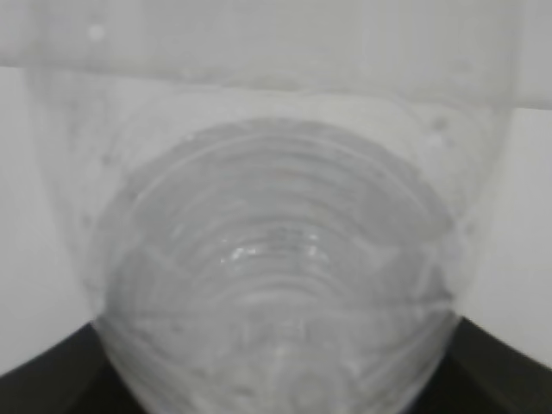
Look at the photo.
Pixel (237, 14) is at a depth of 37.1 centimeters.
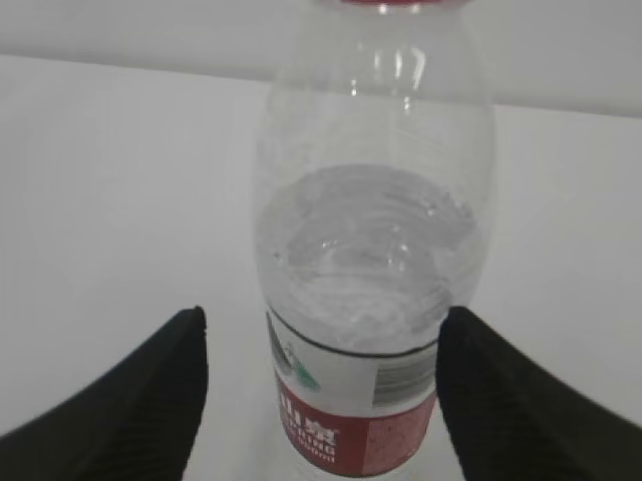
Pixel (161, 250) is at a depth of 31.2 centimeters.
